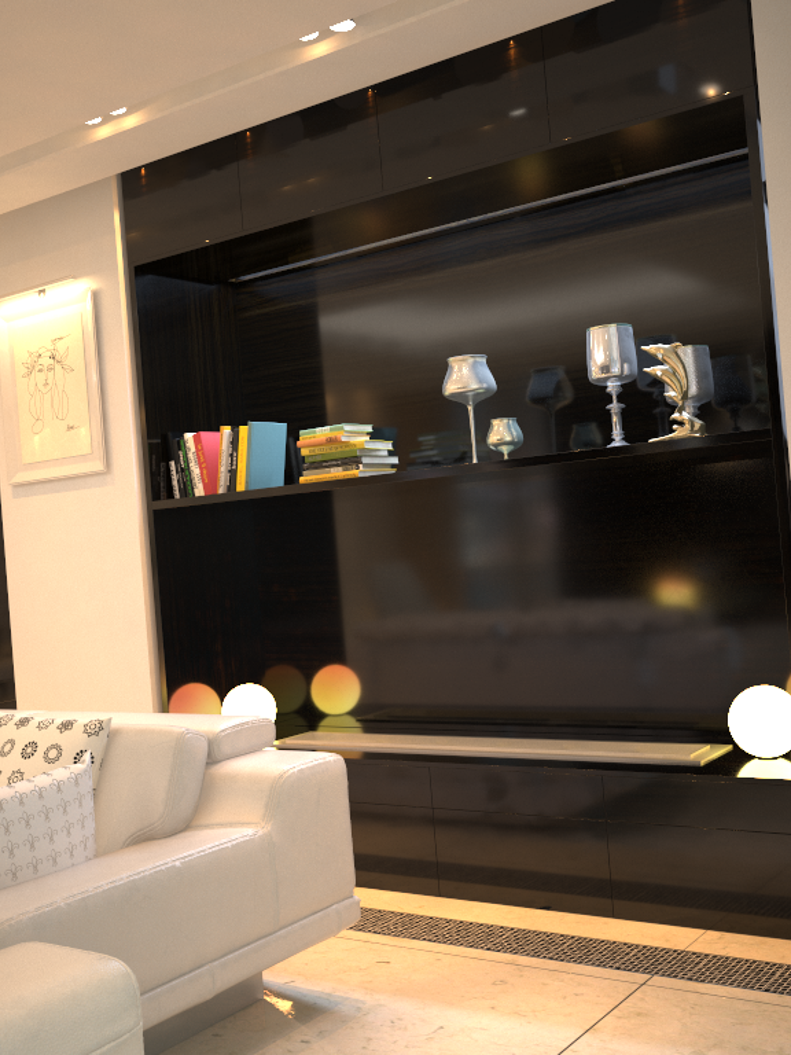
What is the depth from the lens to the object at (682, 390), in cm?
359.9
